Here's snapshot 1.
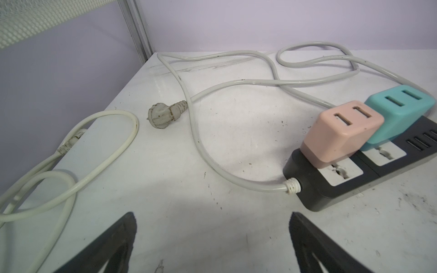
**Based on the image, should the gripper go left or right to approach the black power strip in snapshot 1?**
right

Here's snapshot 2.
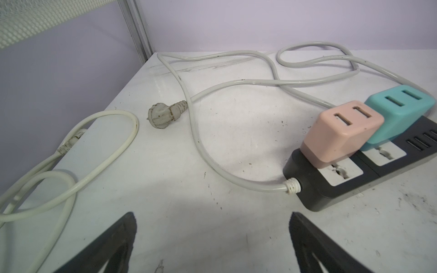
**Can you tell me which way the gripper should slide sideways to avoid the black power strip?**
left

